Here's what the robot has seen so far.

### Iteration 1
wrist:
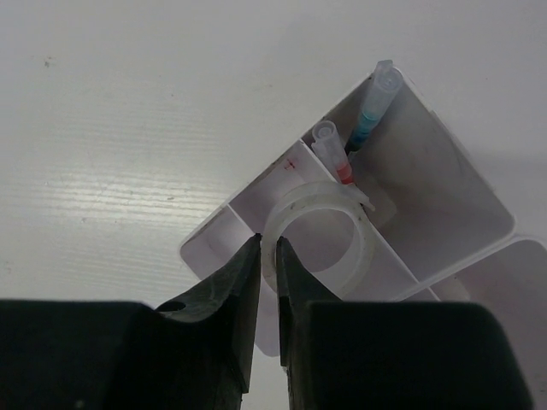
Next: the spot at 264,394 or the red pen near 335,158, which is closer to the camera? The red pen near 335,158.

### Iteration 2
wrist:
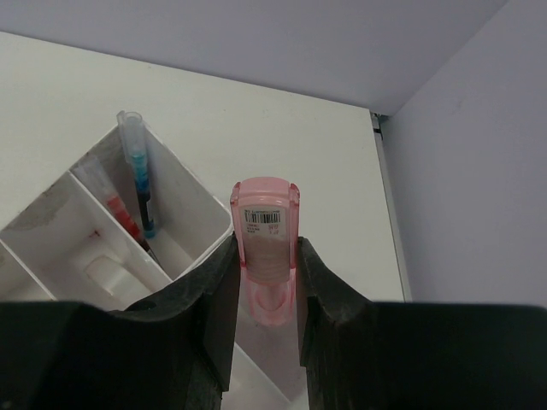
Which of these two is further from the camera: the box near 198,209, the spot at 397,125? The spot at 397,125.
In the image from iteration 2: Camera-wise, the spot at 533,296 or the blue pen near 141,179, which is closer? The blue pen near 141,179.
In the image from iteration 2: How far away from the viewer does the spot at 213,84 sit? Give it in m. 0.41 meters.
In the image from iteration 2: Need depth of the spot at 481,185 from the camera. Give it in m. 0.35 meters.
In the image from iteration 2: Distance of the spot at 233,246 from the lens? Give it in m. 0.13 meters.
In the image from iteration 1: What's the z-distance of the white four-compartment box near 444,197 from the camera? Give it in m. 0.18 meters.
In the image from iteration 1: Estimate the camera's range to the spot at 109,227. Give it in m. 0.27 meters.
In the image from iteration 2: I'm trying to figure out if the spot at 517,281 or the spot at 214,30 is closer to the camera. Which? The spot at 517,281.
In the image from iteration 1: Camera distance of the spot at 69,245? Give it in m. 0.27 meters.
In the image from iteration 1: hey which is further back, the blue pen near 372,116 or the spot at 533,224 The spot at 533,224.
